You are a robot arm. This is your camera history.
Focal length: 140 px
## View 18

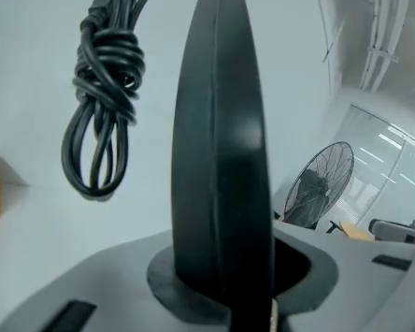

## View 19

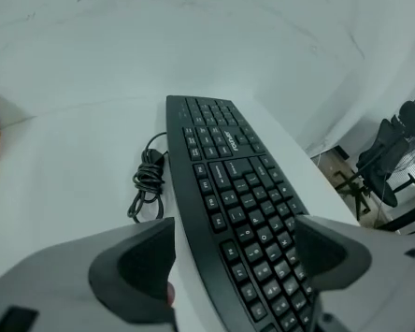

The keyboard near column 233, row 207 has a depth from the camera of 12 centimetres.
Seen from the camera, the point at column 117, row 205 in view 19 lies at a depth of 15 centimetres.
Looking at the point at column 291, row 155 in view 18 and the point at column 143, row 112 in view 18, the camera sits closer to the point at column 143, row 112 in view 18.
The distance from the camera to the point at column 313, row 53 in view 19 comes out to 25 centimetres.
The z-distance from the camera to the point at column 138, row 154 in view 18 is 45 centimetres.
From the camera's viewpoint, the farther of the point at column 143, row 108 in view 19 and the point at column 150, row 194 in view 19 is the point at column 143, row 108 in view 19.
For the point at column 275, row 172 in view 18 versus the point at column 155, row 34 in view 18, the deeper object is the point at column 275, row 172 in view 18.
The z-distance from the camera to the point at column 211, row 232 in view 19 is 12 centimetres.
